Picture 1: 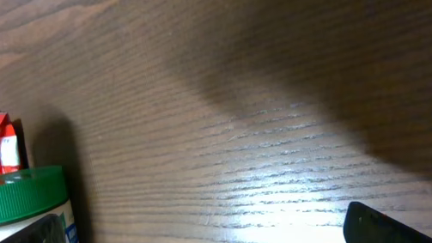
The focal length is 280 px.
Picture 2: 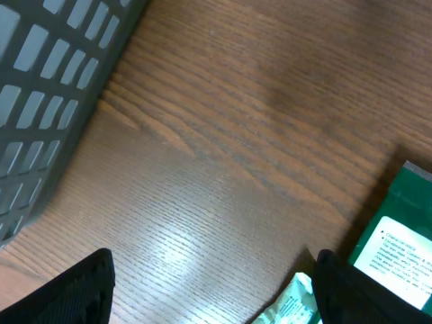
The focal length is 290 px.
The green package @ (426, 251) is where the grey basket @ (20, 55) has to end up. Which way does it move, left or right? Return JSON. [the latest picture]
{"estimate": "right"}
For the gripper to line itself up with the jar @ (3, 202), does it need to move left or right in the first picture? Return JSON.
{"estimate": "left"}
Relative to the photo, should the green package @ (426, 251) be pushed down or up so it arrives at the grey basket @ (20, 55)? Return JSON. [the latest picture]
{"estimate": "up"}
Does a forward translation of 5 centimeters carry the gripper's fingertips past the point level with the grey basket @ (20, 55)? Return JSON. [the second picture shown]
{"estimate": false}
